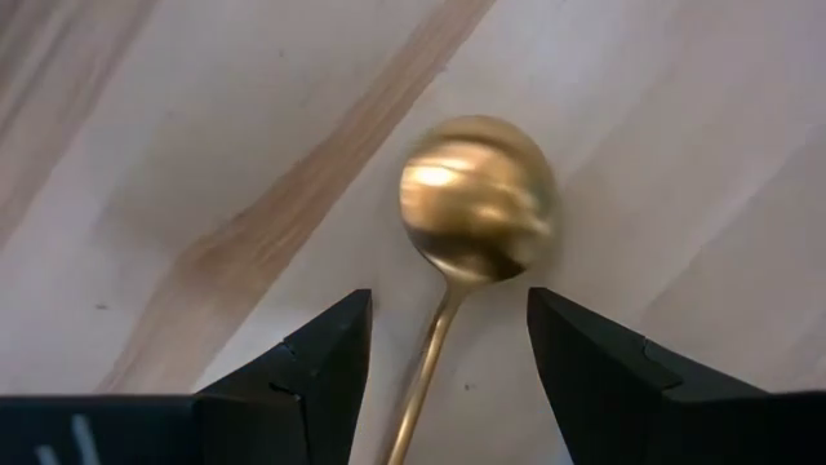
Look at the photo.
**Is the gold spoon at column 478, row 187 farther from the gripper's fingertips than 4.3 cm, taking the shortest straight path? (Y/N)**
N

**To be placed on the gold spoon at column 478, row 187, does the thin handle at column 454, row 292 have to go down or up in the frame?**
Up

